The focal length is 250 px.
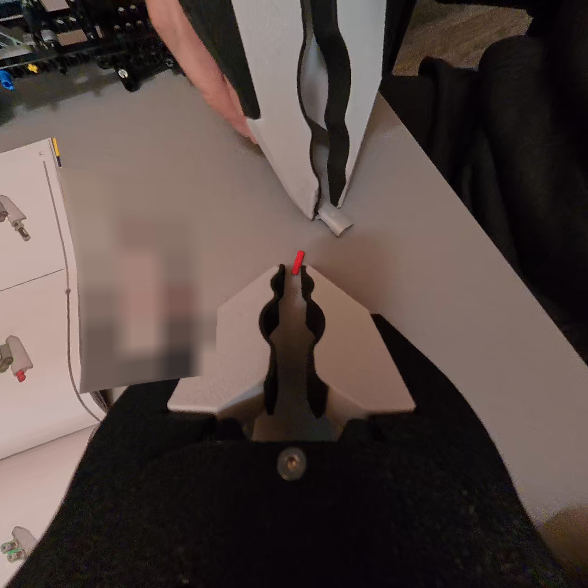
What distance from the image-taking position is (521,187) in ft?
0.57

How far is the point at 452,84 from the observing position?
0.24 metres

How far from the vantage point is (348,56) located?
105mm

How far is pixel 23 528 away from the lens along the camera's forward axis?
0.11 meters

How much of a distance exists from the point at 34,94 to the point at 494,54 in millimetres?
362

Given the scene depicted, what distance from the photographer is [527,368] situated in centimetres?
14.2

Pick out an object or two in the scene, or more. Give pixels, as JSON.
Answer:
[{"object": "grey table", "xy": [190, 190]}, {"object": "small red pin", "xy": [299, 262]}]

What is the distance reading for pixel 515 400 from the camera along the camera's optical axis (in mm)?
139

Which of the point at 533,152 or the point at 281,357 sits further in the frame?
the point at 533,152

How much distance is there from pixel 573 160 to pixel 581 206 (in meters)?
0.03

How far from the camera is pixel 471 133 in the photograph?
211 millimetres

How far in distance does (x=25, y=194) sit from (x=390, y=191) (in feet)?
0.80

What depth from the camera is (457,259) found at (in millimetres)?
156

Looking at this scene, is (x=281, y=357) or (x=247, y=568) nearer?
(x=247, y=568)

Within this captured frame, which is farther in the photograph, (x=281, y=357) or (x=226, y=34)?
(x=281, y=357)

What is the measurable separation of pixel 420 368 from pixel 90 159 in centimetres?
23.4

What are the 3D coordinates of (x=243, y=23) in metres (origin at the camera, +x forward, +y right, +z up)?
(0.083, -0.017, 0.090)

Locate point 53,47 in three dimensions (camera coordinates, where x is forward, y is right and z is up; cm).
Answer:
(15.5, -15.1, 15.5)
